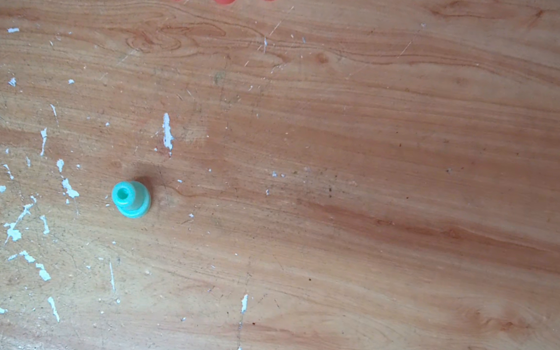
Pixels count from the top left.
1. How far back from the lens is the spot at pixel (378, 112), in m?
0.289 m
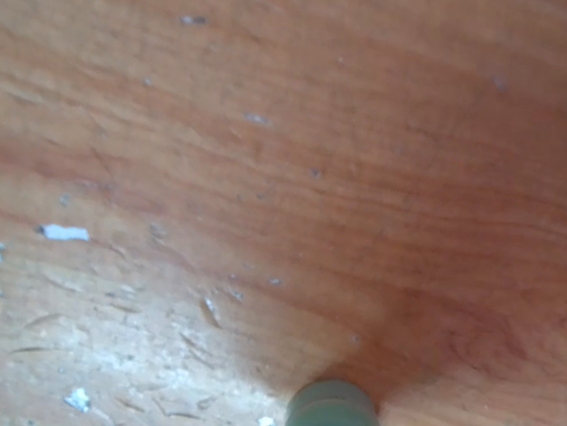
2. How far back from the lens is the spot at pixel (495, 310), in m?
0.096 m
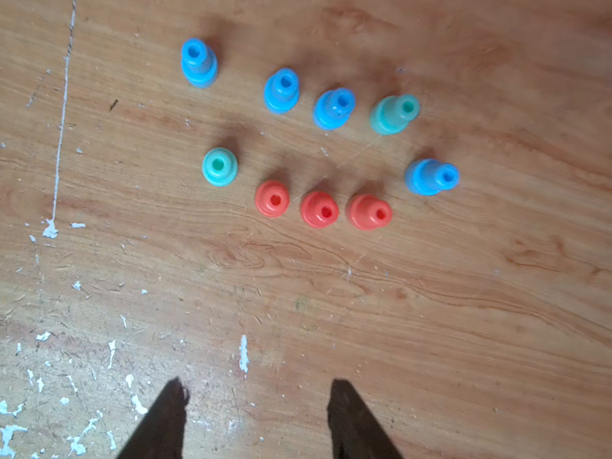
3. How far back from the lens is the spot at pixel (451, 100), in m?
0.289 m
